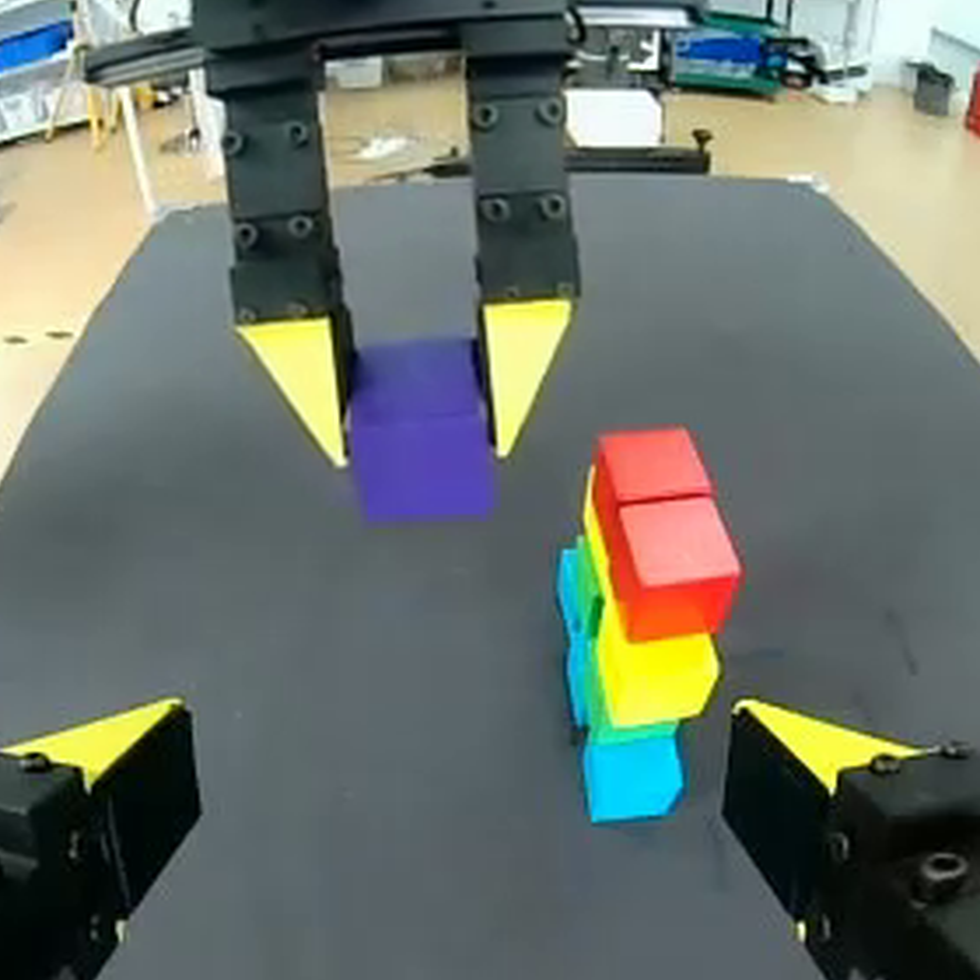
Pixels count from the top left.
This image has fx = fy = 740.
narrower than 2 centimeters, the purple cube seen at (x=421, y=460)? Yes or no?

no

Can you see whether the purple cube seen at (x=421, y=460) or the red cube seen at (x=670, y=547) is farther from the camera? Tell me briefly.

The red cube lies farther out.

